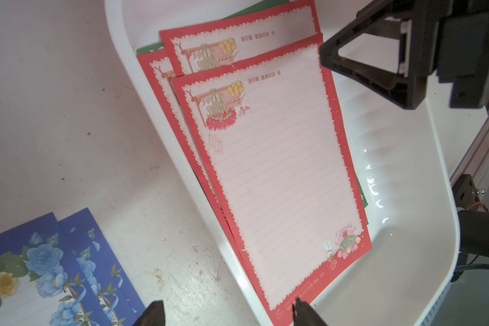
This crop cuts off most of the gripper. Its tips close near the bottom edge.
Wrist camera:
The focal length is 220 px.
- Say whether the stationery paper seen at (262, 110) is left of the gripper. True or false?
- false
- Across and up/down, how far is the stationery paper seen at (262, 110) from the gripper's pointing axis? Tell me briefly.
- You'd move 1.4in right and 2.3in up.
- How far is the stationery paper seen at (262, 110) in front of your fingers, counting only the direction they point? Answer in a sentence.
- Along where the gripper points, the separation between its tips and the stationery paper seen at (262, 110) is 6.6in.
